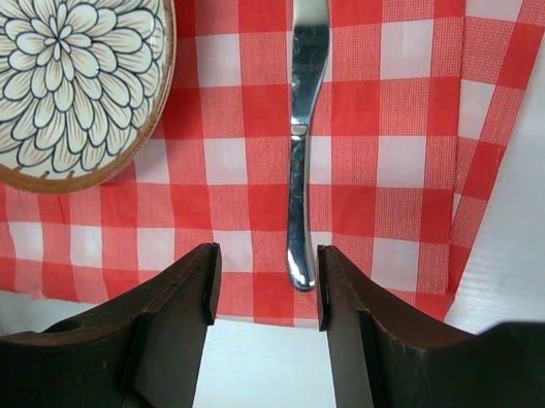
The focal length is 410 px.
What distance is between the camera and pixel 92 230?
306mm

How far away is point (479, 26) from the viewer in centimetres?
21.6

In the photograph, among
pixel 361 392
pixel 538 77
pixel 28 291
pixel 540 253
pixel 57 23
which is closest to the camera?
pixel 361 392

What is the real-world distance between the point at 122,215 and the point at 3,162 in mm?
89

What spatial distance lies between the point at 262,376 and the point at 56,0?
12.13 inches

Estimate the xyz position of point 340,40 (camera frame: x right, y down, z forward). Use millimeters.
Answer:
(40, -97, 237)

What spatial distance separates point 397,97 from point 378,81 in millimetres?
15

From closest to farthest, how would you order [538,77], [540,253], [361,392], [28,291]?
1. [361,392]
2. [538,77]
3. [540,253]
4. [28,291]

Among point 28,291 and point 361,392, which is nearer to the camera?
point 361,392

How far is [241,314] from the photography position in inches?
11.43

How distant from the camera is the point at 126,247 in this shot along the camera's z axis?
0.986 feet

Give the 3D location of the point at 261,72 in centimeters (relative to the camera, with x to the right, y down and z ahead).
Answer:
(-0.7, -8.2, 25.2)

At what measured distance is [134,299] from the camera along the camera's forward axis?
9.4 cm

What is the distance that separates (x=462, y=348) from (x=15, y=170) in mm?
319

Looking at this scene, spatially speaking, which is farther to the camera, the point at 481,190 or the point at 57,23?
the point at 57,23

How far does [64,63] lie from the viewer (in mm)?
279

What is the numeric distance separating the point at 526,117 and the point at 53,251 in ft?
1.12

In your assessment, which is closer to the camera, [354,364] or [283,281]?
[354,364]

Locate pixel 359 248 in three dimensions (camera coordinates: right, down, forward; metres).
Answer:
(0.056, 0.029, 0.259)

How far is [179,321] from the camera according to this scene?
4.04 inches

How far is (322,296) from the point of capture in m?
0.14

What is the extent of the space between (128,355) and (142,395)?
0.01 meters

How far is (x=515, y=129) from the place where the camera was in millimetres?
229
